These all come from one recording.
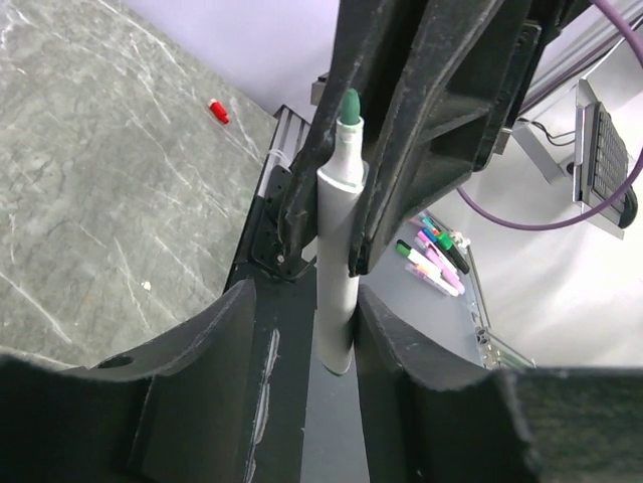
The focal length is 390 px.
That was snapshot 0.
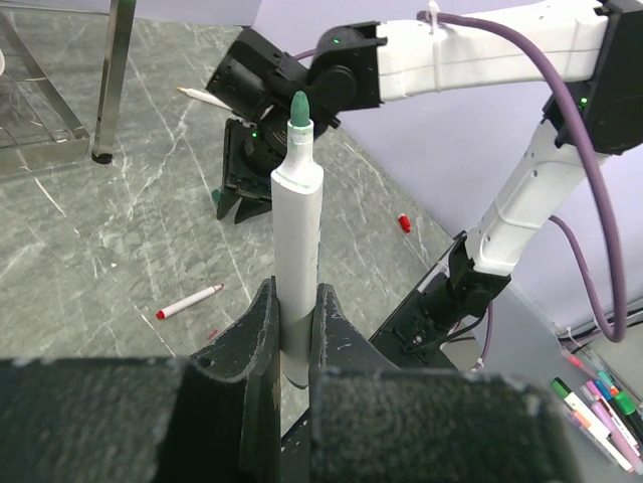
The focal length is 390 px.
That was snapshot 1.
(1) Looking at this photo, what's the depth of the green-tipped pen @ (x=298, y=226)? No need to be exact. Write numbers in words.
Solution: ten centimetres
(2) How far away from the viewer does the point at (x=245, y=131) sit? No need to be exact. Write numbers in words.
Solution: forty-seven centimetres
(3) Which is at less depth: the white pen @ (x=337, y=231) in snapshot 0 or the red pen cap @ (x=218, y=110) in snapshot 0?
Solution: the white pen
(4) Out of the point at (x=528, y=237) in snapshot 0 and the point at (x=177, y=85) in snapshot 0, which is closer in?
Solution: the point at (x=177, y=85) in snapshot 0
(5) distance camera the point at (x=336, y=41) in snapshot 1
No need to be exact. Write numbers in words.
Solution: thirty-five centimetres
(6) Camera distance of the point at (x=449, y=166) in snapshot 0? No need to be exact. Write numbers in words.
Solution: fourteen centimetres
